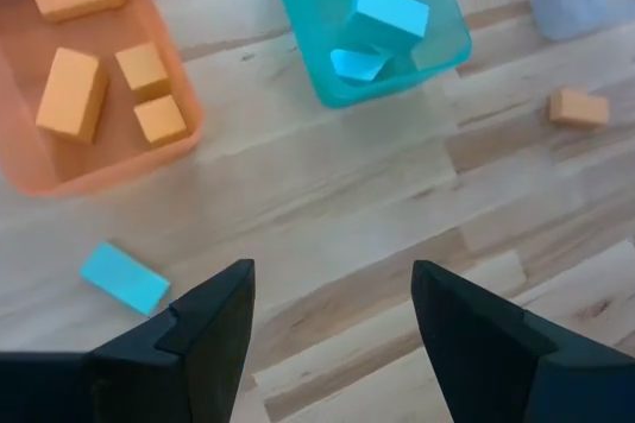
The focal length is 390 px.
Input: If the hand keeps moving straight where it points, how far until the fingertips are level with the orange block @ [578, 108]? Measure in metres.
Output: 0.314m
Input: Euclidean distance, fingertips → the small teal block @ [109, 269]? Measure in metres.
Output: 0.233m
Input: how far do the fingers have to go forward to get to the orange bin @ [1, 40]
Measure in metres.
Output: 0.226m
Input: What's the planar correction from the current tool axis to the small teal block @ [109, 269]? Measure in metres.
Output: left by 0.154m, down by 0.081m
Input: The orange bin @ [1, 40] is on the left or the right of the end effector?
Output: left
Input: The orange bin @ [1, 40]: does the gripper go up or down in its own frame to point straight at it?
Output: up
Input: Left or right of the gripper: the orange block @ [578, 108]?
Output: right
